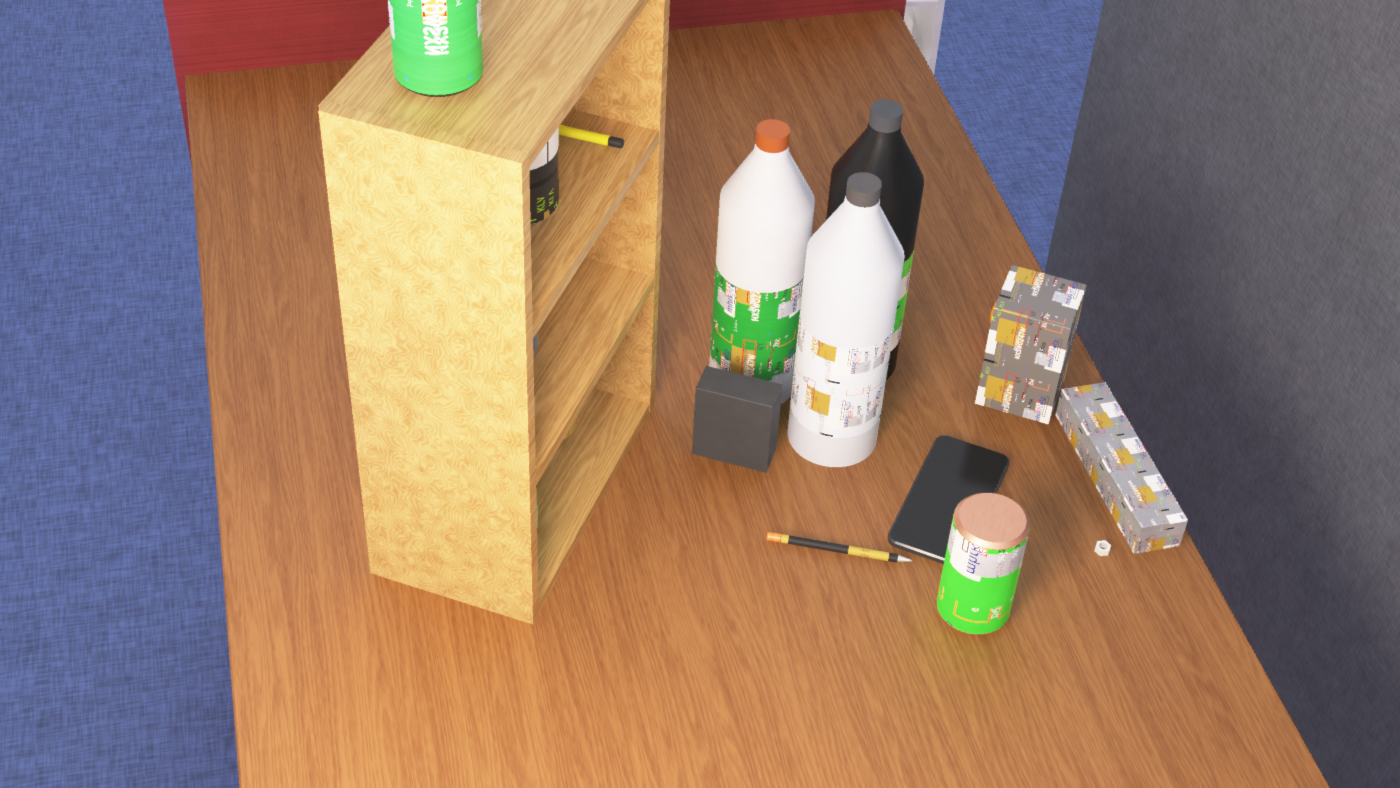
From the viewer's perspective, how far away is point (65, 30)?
13.172 ft

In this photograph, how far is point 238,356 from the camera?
194.2cm

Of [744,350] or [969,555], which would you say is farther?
[744,350]

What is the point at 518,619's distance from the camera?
171.1 centimetres

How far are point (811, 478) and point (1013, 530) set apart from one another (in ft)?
0.860

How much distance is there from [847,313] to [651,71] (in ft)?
0.926

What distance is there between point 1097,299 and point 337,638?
1.382 meters

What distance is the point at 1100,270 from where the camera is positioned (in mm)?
2678

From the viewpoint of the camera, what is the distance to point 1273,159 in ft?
7.124

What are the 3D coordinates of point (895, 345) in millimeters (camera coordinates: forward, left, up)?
(1934, -196, 49)

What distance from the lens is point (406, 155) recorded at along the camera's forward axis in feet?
4.566

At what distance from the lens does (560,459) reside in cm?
183.9

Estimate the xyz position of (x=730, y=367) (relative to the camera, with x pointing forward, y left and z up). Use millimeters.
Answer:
(1887, -30, 26)

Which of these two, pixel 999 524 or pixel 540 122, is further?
pixel 999 524

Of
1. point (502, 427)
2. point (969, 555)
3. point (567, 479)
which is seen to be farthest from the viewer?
point (567, 479)

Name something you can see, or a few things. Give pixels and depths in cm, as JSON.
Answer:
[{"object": "box", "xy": [1121, 468], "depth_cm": 182.9}, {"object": "phone", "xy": [941, 494], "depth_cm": 183.4}]

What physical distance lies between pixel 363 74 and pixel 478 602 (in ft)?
1.682

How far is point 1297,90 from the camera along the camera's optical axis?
2101mm
